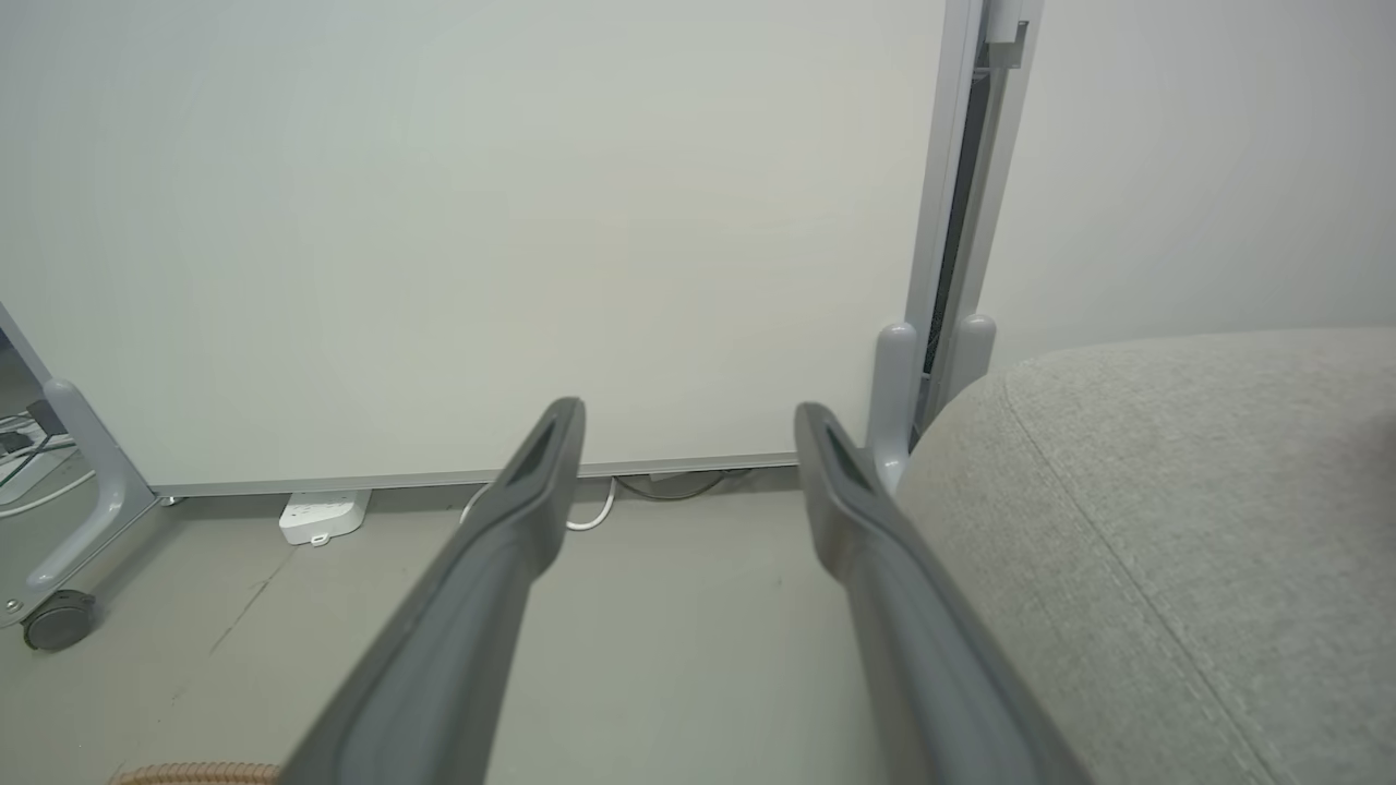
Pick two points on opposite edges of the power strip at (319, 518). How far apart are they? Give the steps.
Actual span: about 10.3 cm
Endpoints: (279, 520), (363, 516)
Span in the image = sqrt((363 - 279)^2 + (520 - 516)^2) = 84 px
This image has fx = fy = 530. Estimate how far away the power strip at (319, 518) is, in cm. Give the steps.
Depth = focal length * actual span / span in the image = 530 * 10.3 / 84 = 65.0 cm
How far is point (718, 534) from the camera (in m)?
0.647
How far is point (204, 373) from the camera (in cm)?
57.5
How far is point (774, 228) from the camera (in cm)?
49.7
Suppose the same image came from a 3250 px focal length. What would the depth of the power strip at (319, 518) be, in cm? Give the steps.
Depth = focal length * actual span / span in the image = 3250 * 10.3 / 84 = 398.5 cm
